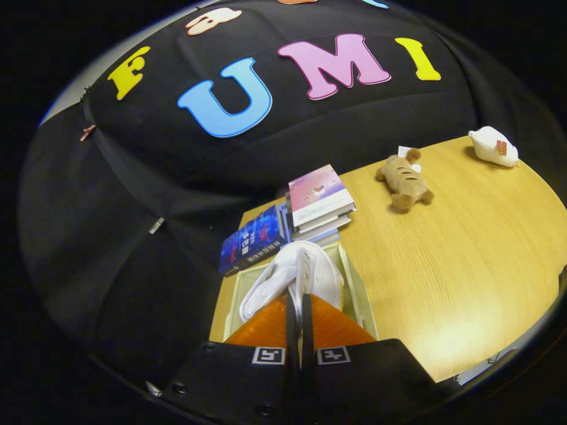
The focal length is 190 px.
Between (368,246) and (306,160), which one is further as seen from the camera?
(306,160)

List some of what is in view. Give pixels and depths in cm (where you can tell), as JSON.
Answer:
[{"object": "brown plush toy", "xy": [403, 180], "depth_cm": 43.2}, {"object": "blue book", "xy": [251, 242], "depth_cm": 56.0}, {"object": "white plush toy", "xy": [494, 146]}, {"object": "open pale storage box", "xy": [359, 289]}, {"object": "wooden table", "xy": [466, 260]}, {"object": "white shoe", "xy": [296, 274]}]

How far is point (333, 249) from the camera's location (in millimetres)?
263

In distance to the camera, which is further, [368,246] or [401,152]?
[401,152]

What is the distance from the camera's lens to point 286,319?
3.97 inches

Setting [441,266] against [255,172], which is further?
[255,172]

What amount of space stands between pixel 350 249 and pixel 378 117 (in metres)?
0.575

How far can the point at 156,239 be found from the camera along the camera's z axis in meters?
0.757

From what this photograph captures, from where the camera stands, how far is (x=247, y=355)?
0.195ft

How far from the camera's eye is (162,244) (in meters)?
0.777

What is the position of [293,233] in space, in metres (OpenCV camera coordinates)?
(0.026, 0.061, 0.486)

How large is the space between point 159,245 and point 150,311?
0.350m

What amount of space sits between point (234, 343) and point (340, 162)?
0.755 meters

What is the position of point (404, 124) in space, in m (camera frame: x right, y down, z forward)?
(0.475, -0.416, 0.591)

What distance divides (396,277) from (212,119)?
775 millimetres

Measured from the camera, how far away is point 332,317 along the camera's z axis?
3.89 inches

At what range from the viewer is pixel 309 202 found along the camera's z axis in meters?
0.501

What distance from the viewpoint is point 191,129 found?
61.7 cm
